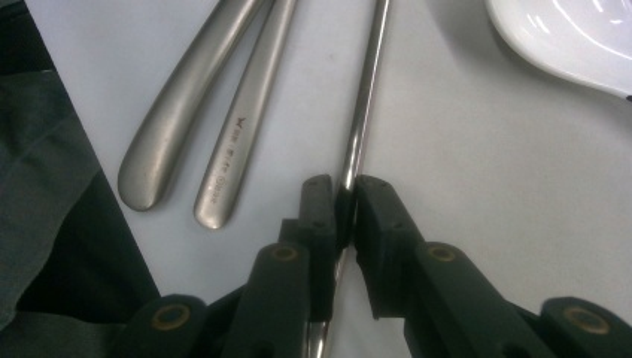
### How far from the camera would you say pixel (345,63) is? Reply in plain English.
About 4.4 inches.

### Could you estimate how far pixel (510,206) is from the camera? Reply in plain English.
Roughly 4.4 inches from the viewpoint.

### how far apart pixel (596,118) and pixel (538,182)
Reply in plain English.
The distance is about 1.2 inches.

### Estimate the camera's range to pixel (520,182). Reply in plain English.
Approximately 4.4 inches.

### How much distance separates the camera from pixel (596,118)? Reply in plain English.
Pixel (596,118) sits about 4.4 inches away.

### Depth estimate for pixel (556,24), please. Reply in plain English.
I'd say 4.0 inches.

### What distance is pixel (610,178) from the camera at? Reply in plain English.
Pixel (610,178) sits about 4.4 inches away.

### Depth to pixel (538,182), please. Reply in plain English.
About 4.4 inches.

